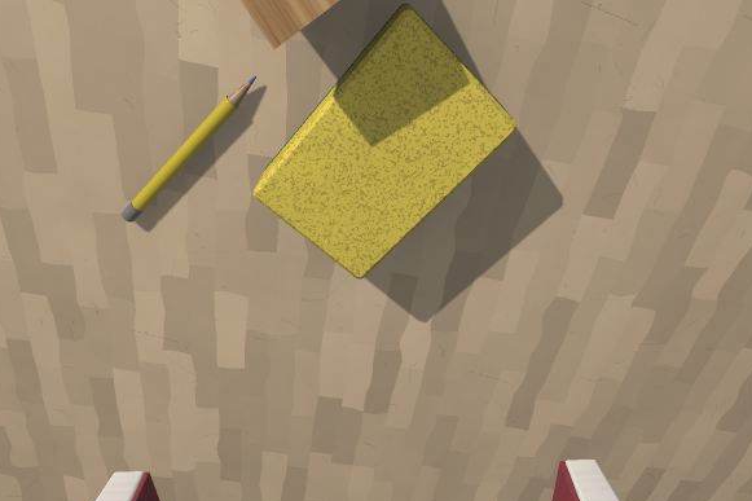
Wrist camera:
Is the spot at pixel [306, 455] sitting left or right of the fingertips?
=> left
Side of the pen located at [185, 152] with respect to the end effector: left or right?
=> It's left for the pen located at [185, 152].
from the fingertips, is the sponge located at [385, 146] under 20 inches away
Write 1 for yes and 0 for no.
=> 1
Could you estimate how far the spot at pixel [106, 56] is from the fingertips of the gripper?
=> About 24.4 centimetres.
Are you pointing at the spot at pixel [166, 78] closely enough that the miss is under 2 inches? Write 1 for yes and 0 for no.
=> 0
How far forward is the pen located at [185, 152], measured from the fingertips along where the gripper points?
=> 20.1 centimetres ahead.
